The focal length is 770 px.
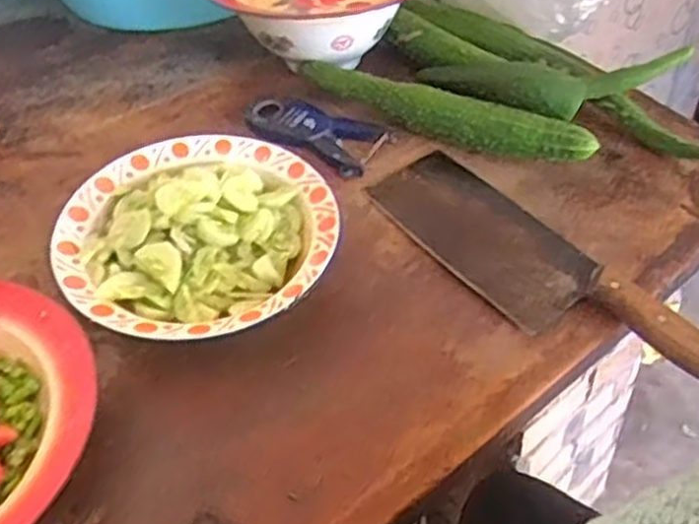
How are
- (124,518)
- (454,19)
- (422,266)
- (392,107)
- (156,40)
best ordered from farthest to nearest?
(156,40) → (454,19) → (392,107) → (422,266) → (124,518)

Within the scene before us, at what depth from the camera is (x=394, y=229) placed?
0.66m

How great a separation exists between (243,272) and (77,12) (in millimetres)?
525

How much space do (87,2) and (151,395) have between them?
56.7cm

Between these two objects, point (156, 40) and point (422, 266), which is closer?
point (422, 266)

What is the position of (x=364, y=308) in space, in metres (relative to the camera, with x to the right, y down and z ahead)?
(0.012, 0.035, 0.602)

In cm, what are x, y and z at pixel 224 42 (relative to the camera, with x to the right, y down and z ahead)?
(-14.4, -25.4, 89.0)

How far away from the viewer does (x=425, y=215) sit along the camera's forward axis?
65.9cm

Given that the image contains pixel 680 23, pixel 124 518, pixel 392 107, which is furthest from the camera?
pixel 680 23

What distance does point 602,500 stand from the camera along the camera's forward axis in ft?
3.96

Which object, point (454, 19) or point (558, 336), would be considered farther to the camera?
point (454, 19)

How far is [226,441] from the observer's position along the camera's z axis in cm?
53.3

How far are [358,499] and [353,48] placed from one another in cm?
45.3

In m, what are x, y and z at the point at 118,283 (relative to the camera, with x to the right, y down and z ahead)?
(-0.168, 0.014, 0.585)

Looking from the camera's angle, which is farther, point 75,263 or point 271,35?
point 271,35

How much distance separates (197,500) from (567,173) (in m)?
0.42

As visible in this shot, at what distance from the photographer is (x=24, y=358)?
554 mm

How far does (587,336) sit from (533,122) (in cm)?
21.0

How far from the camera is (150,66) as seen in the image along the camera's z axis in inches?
33.78

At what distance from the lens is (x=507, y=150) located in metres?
0.69

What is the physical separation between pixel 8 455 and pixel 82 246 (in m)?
0.17

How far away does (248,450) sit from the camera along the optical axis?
52.8 cm

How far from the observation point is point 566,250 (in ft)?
2.03
